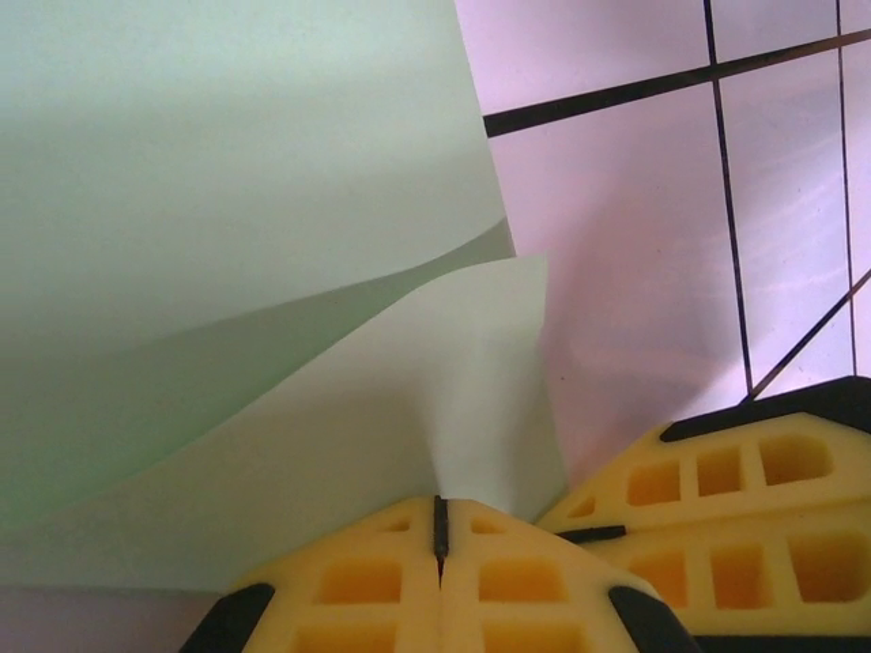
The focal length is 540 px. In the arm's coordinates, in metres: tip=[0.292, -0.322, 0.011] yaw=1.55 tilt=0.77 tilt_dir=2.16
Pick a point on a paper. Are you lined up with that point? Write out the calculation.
Paper: pixel (204, 204)
Where the gripper would land if it went straight down: (429, 519)
Gap right in the picture: about -0.038 m
Gap up in the picture: about 0.052 m
Picture right, in the arm's axes = (cos(yaw), sin(yaw)) = (cos(1.55), sin(1.55)) = (0.021, 1.000)
Picture up, in the arm's axes = (-sin(yaw), cos(yaw)) = (-1.000, 0.021)
Move = gap right * picture right + gap up * picture up = -0.038 * (0.021, 1.000) + 0.052 * (-1.000, 0.021) = (-0.053, -0.037) m
New position = tip + move = (0.292, -0.322) + (-0.053, -0.037) = (0.239, -0.359) m
Length of the move = sqrt((-0.053)^2 + (-0.037)^2) = 0.065 m
Lined up (within 0.02 m)? 0.065 >= 0.02, so no
